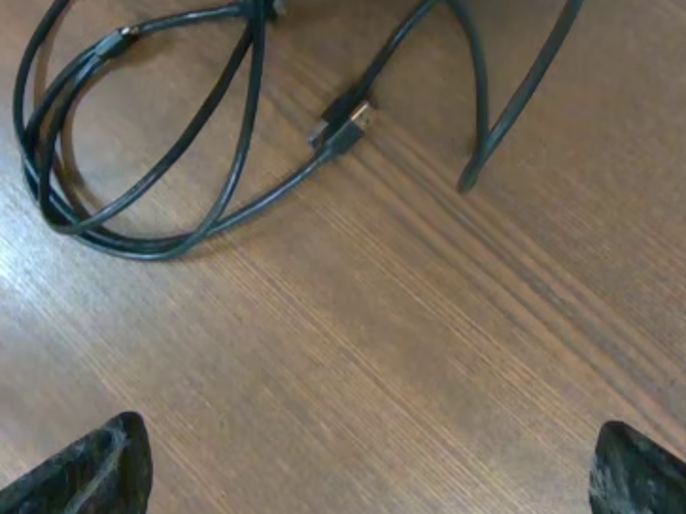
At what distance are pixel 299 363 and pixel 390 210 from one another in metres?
0.092

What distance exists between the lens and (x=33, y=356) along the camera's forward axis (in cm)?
35.9

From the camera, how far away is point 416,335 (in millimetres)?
309

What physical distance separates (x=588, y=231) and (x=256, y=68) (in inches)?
7.78

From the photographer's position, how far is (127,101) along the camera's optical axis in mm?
363

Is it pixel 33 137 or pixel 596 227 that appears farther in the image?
pixel 33 137

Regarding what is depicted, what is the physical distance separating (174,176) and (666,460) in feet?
1.026

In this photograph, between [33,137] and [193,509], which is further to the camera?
[33,137]

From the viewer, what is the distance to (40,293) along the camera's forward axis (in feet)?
1.189

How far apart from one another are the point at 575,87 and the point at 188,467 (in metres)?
0.281

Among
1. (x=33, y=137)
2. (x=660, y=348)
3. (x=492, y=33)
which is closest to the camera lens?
(x=660, y=348)

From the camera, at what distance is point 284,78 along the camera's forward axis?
341 mm

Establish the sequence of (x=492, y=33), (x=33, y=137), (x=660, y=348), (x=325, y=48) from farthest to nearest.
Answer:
(x=33, y=137), (x=325, y=48), (x=492, y=33), (x=660, y=348)

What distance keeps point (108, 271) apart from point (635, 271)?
280 millimetres

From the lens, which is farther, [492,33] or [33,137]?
[33,137]

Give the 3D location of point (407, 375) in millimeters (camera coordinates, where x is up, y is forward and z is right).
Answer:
(-59, 308, 33)

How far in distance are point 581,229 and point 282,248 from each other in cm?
15.3

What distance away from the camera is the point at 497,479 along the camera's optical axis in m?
0.293

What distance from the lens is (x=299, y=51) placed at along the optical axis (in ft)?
1.117

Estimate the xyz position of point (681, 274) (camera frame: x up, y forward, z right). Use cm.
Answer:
(-0.9, 28.3, 16.1)

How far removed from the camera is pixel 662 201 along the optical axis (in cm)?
28.8

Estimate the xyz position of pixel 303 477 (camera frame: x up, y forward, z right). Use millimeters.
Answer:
(-111, 315, -20)

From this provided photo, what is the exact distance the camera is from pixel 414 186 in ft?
1.041
